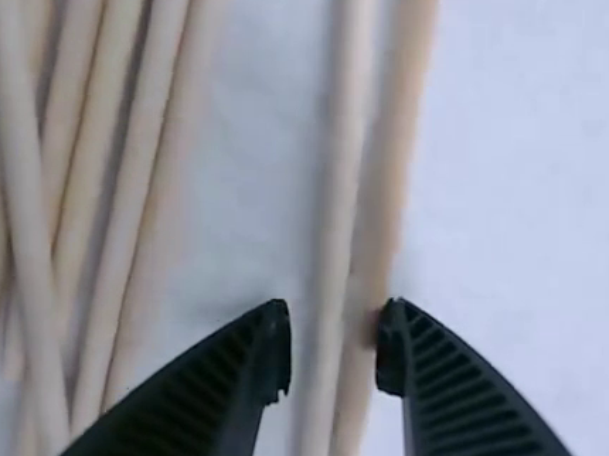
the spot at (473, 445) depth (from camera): 9.1 centimeters
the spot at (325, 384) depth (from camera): 15.1 centimeters
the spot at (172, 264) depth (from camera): 13.8 centimeters
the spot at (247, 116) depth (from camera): 12.8 centimeters
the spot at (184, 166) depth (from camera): 13.1 centimeters
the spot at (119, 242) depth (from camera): 13.0 centimeters
